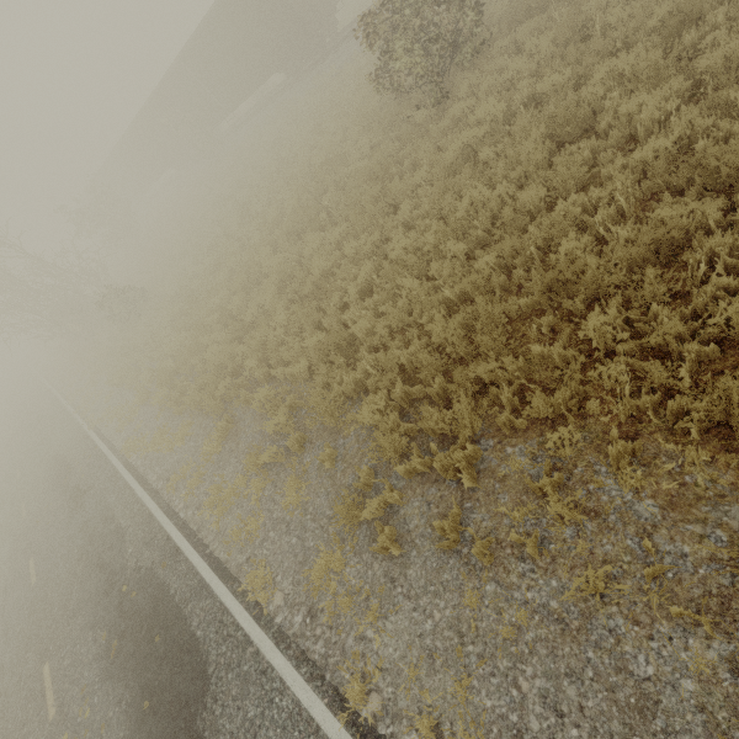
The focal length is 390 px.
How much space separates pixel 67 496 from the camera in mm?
12905

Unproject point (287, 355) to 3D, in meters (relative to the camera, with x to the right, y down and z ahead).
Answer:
(-1.74, -0.30, 8.41)

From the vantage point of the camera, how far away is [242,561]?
21.6 ft

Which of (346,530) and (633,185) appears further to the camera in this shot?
(633,185)

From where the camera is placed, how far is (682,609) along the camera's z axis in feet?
9.84

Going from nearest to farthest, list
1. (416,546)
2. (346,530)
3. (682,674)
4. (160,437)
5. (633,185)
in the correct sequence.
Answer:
1. (682,674)
2. (416,546)
3. (346,530)
4. (633,185)
5. (160,437)

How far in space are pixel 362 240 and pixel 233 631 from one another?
766 cm

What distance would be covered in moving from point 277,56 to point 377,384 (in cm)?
2290

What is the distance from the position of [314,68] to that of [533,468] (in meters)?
24.8

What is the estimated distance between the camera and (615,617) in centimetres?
336

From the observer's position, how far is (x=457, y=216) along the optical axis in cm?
695

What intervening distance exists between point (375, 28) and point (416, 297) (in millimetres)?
6960

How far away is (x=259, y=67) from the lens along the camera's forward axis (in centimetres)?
2201

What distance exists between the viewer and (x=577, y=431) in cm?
417

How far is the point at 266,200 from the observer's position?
53.7 feet

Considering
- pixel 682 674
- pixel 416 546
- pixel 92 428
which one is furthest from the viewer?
pixel 92 428

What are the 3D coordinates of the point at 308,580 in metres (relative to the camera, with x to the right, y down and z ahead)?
(-0.85, 2.97, 5.55)

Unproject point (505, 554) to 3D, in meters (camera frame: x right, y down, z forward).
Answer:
(1.43, 1.95, 4.13)

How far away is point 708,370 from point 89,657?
10.9m

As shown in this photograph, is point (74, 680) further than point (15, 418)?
No

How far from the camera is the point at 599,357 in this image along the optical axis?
4.74m

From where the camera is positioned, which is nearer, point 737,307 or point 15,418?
point 737,307

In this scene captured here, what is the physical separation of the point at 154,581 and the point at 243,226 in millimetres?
13654
